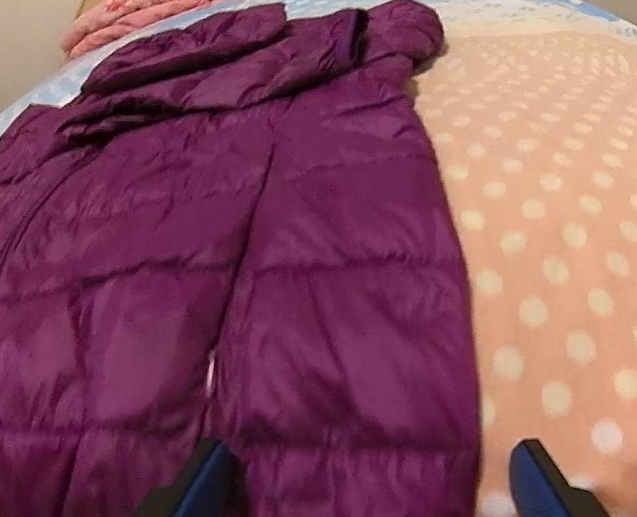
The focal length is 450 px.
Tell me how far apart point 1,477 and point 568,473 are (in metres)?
0.186

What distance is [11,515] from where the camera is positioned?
10.7cm

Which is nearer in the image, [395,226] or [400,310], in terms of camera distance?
[400,310]

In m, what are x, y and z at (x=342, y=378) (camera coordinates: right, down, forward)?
(0.006, 0.033, 0.119)

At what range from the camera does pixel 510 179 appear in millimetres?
169

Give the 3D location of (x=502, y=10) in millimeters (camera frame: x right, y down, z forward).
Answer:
(220, -330, 469)

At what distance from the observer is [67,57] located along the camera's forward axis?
1393mm

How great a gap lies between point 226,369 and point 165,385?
0.070 ft

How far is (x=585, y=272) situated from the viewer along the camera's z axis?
0.425 feet

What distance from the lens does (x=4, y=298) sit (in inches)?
6.94

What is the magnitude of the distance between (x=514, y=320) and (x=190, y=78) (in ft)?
0.967

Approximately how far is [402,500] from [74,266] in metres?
0.166

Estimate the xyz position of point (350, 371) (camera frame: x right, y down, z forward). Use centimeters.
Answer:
(0.9, 3.1, 11.9)

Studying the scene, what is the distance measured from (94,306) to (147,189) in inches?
2.84

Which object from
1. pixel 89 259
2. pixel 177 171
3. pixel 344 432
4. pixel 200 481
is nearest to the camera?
pixel 200 481

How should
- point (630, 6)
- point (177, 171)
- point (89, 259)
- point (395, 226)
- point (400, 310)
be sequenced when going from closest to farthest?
1. point (400, 310)
2. point (395, 226)
3. point (89, 259)
4. point (177, 171)
5. point (630, 6)

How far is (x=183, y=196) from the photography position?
0.199 m

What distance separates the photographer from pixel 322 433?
0.110 metres

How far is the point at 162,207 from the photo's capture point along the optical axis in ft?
0.639

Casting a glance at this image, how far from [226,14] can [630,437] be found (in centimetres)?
51.5

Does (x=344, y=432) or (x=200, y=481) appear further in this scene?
(x=344, y=432)

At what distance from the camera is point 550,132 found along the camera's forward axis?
0.627 ft

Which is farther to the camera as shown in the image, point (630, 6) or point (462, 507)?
point (630, 6)
